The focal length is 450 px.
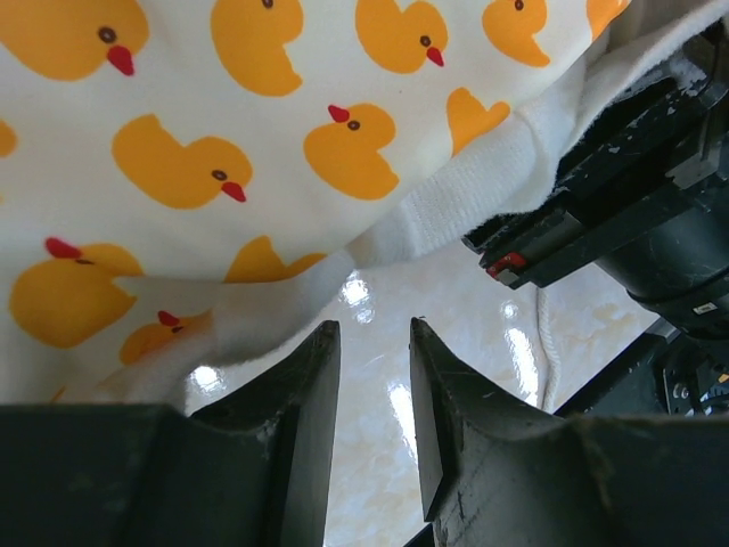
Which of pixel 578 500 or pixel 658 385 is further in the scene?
pixel 658 385

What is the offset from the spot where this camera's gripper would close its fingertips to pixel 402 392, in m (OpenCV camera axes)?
(0.017, 0.045, 0.093)

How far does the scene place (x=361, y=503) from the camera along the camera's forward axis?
241mm

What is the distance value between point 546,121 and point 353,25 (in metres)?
0.049

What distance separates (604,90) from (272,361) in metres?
0.161

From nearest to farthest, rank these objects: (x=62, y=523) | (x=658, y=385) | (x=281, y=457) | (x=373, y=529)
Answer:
(x=62, y=523) < (x=281, y=457) < (x=373, y=529) < (x=658, y=385)

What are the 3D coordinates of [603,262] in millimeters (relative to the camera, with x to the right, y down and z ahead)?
(87, -4, 166)

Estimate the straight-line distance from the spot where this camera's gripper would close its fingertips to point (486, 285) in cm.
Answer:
12.9

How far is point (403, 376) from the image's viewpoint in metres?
0.240

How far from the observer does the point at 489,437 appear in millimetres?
43

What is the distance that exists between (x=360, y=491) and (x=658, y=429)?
23.4 centimetres

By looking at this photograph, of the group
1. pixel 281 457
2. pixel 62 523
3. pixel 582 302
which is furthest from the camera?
pixel 582 302

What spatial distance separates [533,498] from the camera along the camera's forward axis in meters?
0.039

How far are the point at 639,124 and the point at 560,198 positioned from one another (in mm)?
33

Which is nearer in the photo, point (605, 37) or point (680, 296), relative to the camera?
point (605, 37)

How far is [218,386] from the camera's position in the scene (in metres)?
0.191

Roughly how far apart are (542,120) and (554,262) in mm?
81

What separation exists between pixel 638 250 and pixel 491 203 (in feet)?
0.280

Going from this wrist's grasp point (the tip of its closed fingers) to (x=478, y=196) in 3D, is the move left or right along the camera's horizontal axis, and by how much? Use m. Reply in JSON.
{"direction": "right", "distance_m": 0.022}

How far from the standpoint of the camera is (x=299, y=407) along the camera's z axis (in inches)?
3.01

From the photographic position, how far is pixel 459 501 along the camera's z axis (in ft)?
0.204

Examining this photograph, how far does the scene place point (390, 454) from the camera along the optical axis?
0.803 feet

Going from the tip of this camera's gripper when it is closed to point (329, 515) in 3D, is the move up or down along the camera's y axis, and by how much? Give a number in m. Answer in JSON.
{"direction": "down", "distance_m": 0.108}

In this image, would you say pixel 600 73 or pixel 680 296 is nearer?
pixel 600 73

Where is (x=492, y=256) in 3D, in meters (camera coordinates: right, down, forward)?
(0.049, -0.007, 0.180)

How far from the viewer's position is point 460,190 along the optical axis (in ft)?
0.302

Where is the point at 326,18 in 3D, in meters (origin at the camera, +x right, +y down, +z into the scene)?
(-0.007, -0.040, 0.069)
